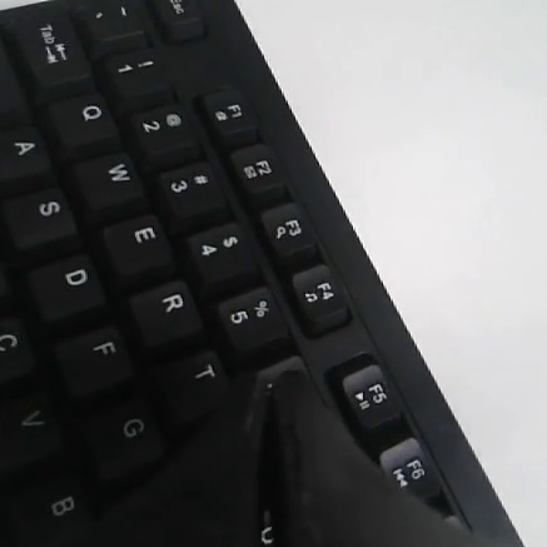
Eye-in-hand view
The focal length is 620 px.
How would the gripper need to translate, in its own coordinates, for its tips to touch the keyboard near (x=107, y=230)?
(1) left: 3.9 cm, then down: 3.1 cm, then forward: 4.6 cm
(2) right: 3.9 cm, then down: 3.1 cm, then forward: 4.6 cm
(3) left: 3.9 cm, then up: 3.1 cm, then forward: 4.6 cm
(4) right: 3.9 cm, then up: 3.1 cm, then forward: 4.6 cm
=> (3) left: 3.9 cm, then up: 3.1 cm, then forward: 4.6 cm
